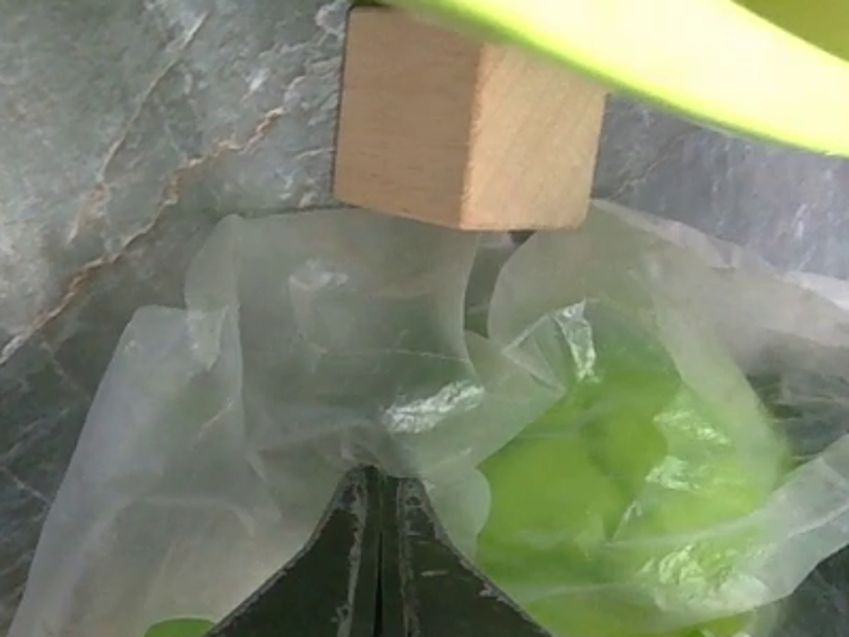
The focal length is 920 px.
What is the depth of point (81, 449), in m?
0.131
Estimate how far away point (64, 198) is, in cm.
12.0
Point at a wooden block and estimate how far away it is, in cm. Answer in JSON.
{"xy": [470, 122], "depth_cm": 12.7}
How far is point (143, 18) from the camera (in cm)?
12.0
